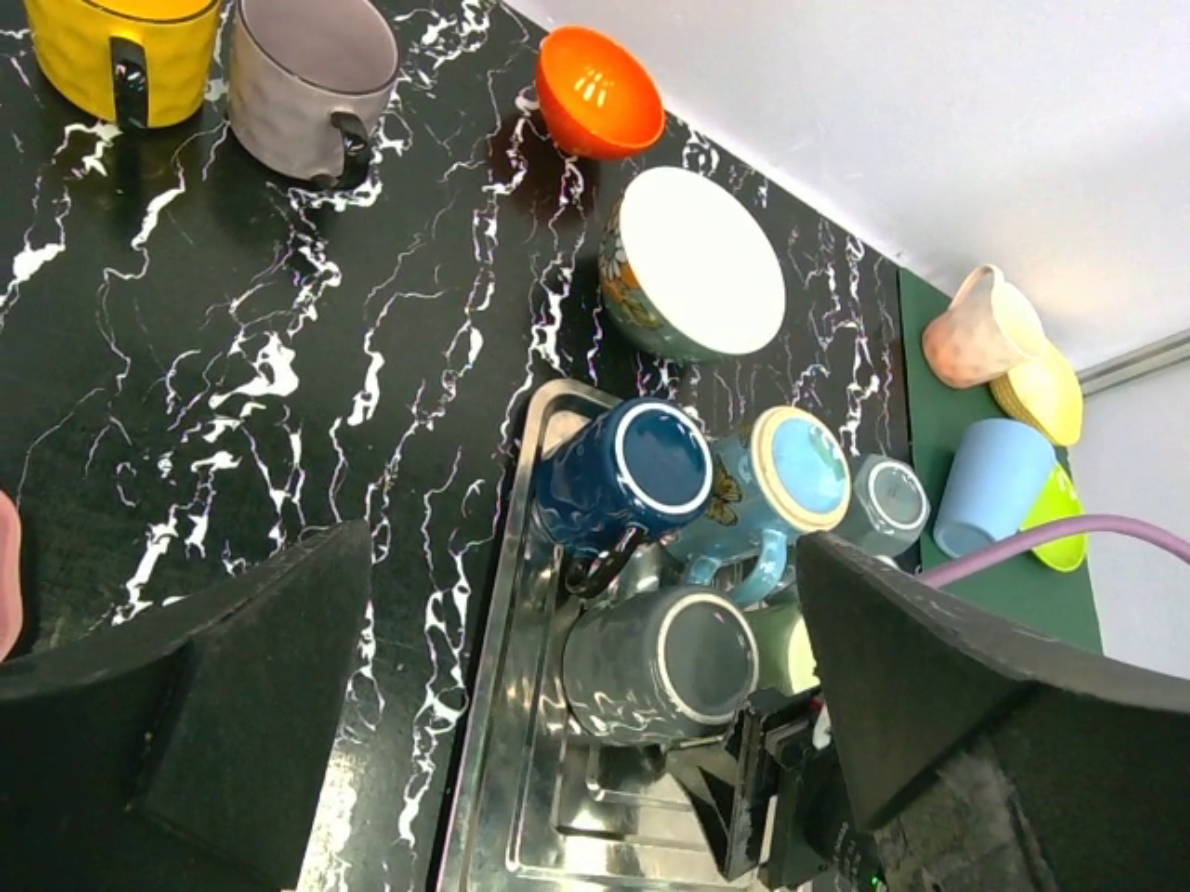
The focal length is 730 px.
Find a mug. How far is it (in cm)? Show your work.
Location: (311, 60)
Edges: (229, 85), (388, 97)
Size in the image = √((388 - 229)² + (97 - 85)²) = 159 px
Actual size ≈ 9.2 cm
Depth = focal length × actual size / size in the image = 730 × 9.2 / 159 = 42.2 cm
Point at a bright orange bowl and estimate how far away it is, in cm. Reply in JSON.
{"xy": [601, 101], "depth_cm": 59.4}
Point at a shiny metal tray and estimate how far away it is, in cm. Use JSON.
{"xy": [555, 809], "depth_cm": 41.2}
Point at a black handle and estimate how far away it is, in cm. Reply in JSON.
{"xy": [131, 69], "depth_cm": 35.0}
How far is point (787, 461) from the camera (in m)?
0.44
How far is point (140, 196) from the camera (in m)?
0.41
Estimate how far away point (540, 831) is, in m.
0.40
